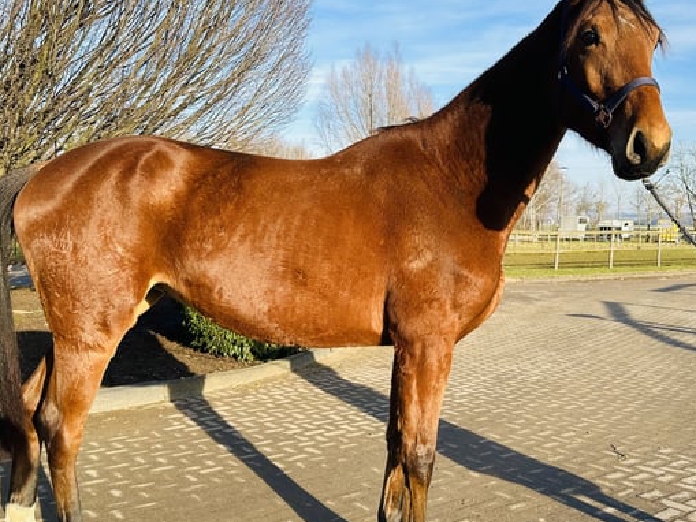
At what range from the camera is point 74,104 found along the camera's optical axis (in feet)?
25.4

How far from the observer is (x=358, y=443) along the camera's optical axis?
207 inches

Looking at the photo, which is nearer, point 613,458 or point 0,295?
point 0,295

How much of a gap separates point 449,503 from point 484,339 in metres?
6.89

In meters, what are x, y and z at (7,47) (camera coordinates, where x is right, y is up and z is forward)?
(-3.74, 2.35, 6.87)

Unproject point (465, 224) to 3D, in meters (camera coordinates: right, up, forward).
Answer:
(0.55, 0.17, 2.99)

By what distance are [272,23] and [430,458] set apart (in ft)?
25.0

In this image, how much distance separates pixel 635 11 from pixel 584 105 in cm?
40

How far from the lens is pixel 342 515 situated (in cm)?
386

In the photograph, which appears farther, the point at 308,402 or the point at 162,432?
the point at 308,402

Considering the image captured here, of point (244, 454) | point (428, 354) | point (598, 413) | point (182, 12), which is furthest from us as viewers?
point (182, 12)

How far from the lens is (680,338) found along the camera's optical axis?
10699mm

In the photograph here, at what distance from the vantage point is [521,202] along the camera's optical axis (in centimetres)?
307

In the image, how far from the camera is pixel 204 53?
8.31m

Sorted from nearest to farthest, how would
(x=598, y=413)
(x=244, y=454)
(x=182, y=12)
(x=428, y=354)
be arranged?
1. (x=428, y=354)
2. (x=244, y=454)
3. (x=598, y=413)
4. (x=182, y=12)

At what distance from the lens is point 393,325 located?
2.98 metres

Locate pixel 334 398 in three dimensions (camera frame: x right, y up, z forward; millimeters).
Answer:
(-150, -1475, 6776)

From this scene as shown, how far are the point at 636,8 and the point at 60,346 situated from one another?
2.94 metres

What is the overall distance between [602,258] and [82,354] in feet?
99.3

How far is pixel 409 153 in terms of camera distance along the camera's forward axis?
3148 mm

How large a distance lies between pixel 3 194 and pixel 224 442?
2748 mm

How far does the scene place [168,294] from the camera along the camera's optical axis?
11.1ft
